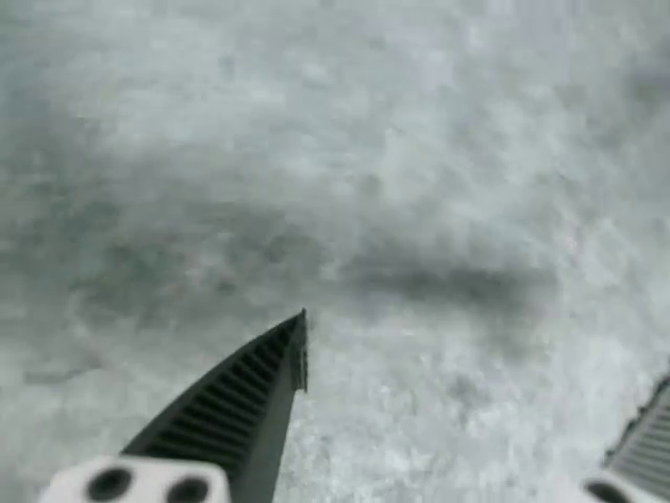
the surface at x=514, y=341 further than 0.3 metres from cam
Answer: no
what depth is the surface at x=452, y=151 at
Answer: 0.139 metres
From the camera, how far is the surface at x=288, y=162?
Answer: 0.142 metres
Depth of the surface at x=57, y=174 from the viewer?
Answer: 0.145 metres
